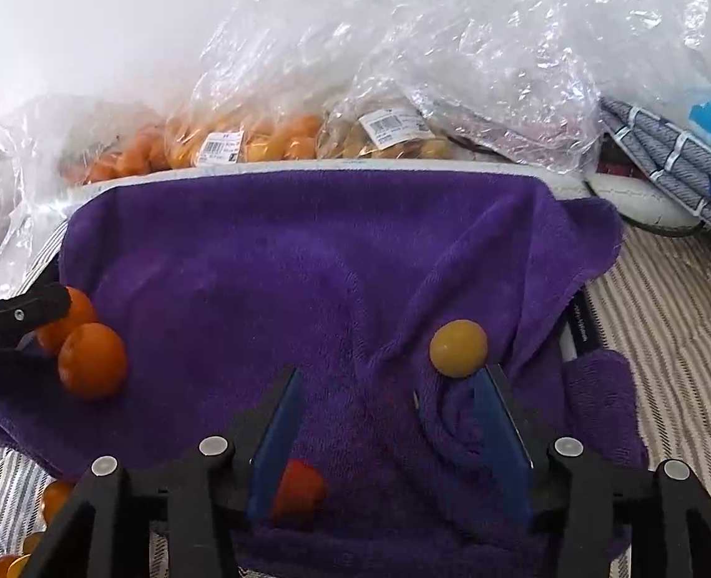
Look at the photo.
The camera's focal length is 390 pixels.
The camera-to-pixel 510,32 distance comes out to 0.22 m.
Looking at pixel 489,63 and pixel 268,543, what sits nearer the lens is pixel 268,543.
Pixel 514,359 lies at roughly 0.15 m from the camera.
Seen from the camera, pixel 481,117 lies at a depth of 0.24 m.
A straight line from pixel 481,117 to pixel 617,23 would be 0.12 m long.
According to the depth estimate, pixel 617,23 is 0.14 m from the camera.
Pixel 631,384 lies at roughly 0.11 m from the camera.
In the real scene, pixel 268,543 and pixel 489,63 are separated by 0.32 m, point to point.
